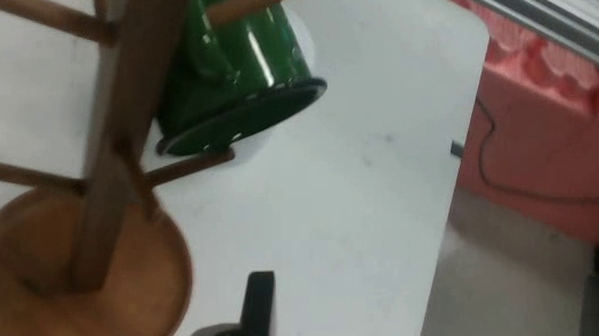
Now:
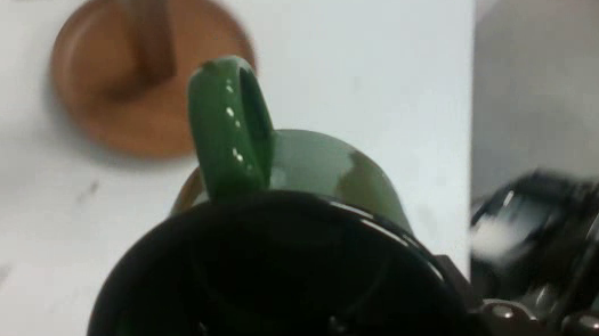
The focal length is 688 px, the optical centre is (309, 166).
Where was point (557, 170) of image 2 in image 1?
out of view
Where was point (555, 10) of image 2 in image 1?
[495, 283]
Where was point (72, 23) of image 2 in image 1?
[17, 205]
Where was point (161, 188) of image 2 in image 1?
out of view
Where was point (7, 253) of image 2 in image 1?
out of view
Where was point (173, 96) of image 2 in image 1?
[95, 309]
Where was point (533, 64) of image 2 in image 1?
[466, 330]
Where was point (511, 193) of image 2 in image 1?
out of view
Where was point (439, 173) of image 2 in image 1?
out of view
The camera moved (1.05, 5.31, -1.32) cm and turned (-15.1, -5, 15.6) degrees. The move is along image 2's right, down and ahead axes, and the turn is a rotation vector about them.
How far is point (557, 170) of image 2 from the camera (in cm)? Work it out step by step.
In image 1: out of view, so can't triangulate
Depth by eye: about 114.6 cm
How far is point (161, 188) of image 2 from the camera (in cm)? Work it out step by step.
In image 1: out of view, so can't triangulate
Depth by eye: about 49.0 cm
